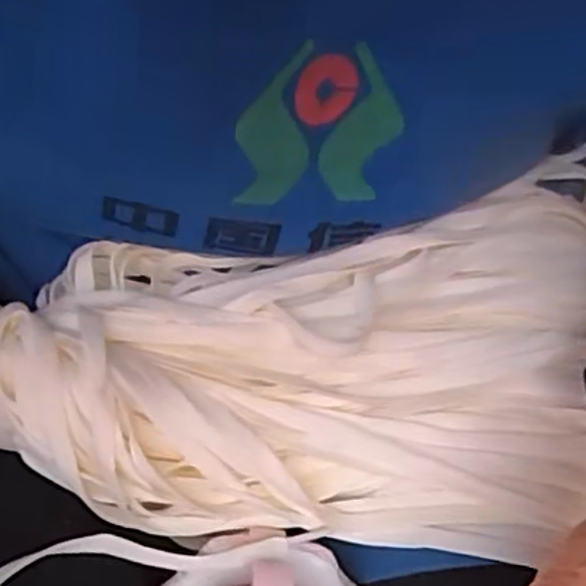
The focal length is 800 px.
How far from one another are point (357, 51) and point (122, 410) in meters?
0.154

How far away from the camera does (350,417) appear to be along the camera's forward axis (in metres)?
0.322

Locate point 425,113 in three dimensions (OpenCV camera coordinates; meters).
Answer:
(0.049, -0.066, 0.307)

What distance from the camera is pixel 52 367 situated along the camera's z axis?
0.976 ft

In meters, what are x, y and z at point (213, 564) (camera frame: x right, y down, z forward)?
(-0.032, 0.109, 0.310)

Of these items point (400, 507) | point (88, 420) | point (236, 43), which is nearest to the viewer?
point (236, 43)

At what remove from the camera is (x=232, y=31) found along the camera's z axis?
0.262 meters

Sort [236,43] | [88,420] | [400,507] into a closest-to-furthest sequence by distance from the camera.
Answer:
[236,43]
[88,420]
[400,507]

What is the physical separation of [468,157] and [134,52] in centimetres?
14.4

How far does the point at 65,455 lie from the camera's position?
0.298 m

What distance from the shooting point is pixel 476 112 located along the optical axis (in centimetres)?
31.2

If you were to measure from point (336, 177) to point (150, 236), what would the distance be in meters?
0.078

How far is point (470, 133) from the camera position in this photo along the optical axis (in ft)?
1.049

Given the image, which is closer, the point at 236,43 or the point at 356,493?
the point at 236,43

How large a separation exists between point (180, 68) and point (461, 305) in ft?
0.501

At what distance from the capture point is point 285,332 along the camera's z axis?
320 mm

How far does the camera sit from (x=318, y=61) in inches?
11.12

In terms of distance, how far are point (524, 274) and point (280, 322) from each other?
4.35 inches

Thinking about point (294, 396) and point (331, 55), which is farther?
point (294, 396)

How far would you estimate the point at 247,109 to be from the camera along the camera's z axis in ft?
0.915

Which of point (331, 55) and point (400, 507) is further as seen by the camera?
point (400, 507)

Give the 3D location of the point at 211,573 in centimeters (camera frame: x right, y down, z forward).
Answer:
(-3.3, 11.4, 31.3)

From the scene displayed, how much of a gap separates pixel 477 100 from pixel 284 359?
122mm
